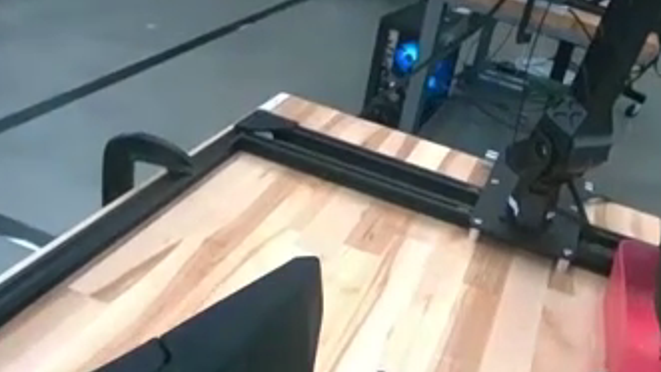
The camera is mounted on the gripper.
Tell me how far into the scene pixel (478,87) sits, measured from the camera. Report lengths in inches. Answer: It's 119.1in away.
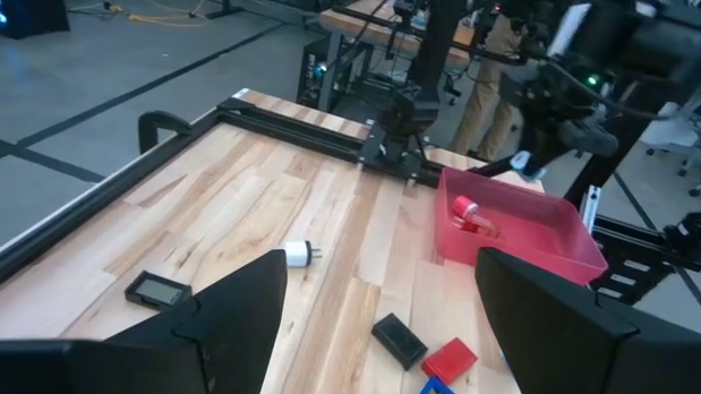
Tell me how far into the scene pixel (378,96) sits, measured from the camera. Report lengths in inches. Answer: It's 116.5in away.
